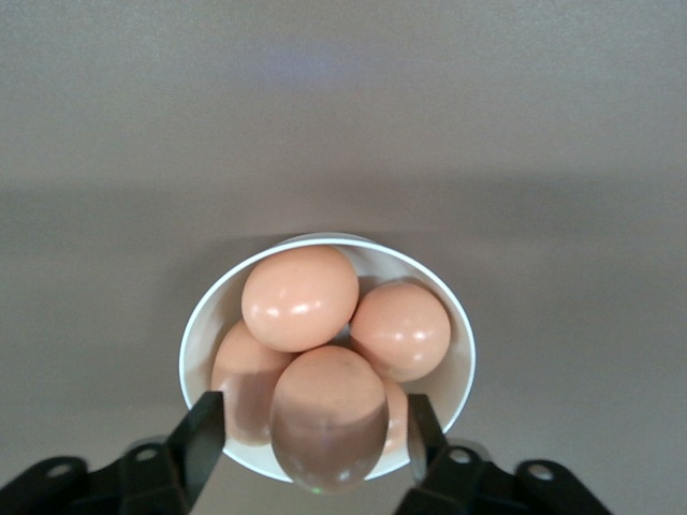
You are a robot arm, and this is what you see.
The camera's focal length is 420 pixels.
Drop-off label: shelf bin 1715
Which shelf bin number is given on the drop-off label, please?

Bin 1715

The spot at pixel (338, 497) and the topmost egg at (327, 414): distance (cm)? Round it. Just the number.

15

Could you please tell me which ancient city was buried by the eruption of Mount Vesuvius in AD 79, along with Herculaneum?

Pompeii

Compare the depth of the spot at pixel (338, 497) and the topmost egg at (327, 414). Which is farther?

spot at pixel (338, 497)

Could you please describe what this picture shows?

A white bowl holding several brown eggs sits on a plain grey surface, with the black fingers of a gripper visible at the bottom of the view.

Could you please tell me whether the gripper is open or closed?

The gripper is open.

